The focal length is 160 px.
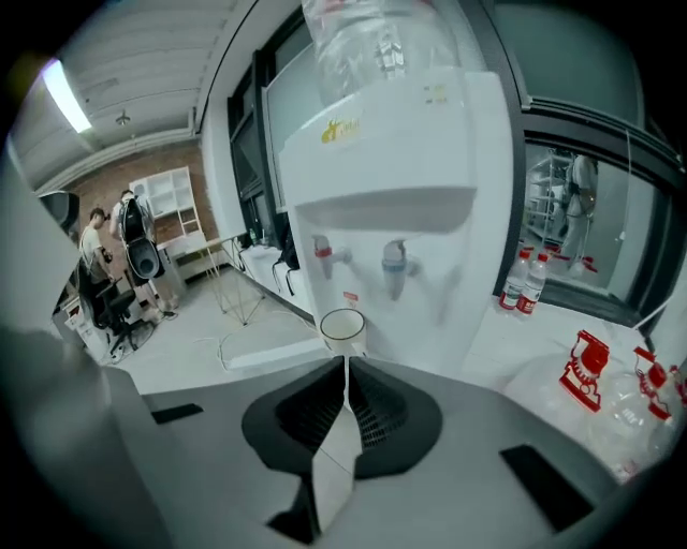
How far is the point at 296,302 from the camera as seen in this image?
1.245 metres

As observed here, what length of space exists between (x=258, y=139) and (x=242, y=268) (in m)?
1.683

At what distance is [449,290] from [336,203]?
7.25 inches

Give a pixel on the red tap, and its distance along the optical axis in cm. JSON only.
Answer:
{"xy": [321, 254], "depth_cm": 24.0}

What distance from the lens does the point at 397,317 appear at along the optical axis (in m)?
0.251

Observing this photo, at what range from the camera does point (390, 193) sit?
0.152 metres

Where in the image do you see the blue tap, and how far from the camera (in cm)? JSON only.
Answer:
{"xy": [394, 257], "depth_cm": 16.4}

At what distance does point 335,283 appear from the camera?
326 millimetres

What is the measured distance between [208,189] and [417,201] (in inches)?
147.04

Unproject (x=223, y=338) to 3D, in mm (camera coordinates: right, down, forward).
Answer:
(-1056, 519, 1130)

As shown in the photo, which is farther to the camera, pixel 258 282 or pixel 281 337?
pixel 258 282

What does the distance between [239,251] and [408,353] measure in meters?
2.493

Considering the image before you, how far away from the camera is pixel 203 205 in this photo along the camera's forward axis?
2.404 m

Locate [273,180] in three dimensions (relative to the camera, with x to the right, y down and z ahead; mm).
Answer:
(-774, -1004, 1442)

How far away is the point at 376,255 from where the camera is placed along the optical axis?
236 mm

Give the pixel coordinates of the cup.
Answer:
(341, 326)

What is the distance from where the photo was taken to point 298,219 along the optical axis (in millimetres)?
273

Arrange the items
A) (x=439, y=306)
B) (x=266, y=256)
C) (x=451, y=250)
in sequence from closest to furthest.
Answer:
(x=451, y=250), (x=439, y=306), (x=266, y=256)

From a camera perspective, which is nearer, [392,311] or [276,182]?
[392,311]

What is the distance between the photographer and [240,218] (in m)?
2.184
